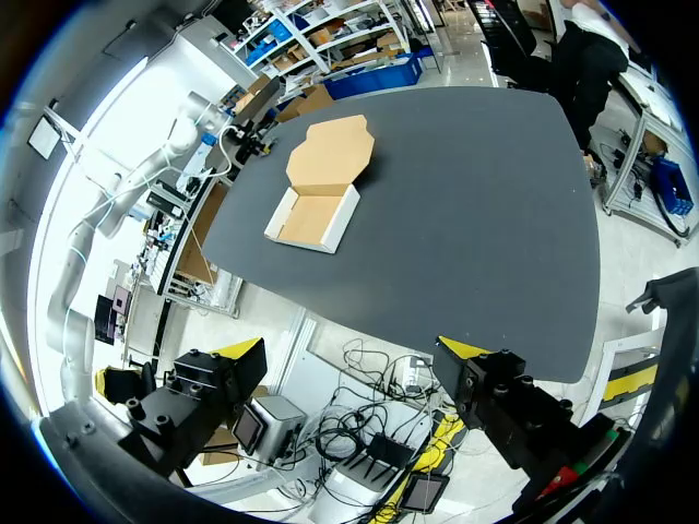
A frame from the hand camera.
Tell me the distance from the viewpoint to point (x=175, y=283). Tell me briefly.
Point (x=175, y=283) is at a depth of 200.7 cm.
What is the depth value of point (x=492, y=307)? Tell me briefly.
Measured from the camera, point (x=492, y=307) is 27.9 cm away.
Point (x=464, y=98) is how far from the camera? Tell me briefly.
The camera depth at point (x=464, y=98) is 44.3 cm.
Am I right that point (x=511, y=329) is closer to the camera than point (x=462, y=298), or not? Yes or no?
yes
